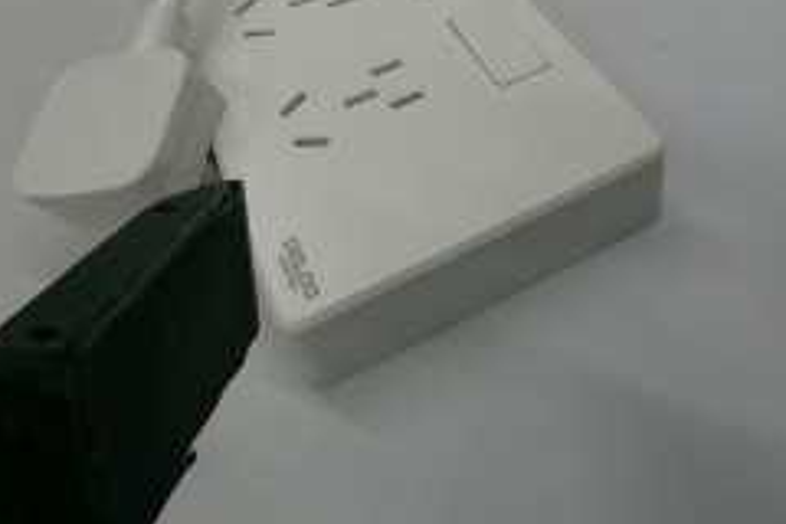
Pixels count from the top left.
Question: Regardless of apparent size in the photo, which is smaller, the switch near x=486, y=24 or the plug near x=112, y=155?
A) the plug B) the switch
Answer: B

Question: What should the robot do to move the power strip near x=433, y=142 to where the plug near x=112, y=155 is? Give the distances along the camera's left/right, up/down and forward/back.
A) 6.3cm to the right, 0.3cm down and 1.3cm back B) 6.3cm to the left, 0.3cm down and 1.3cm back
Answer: B

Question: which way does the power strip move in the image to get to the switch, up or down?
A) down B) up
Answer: B

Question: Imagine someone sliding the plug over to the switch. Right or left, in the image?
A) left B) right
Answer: B

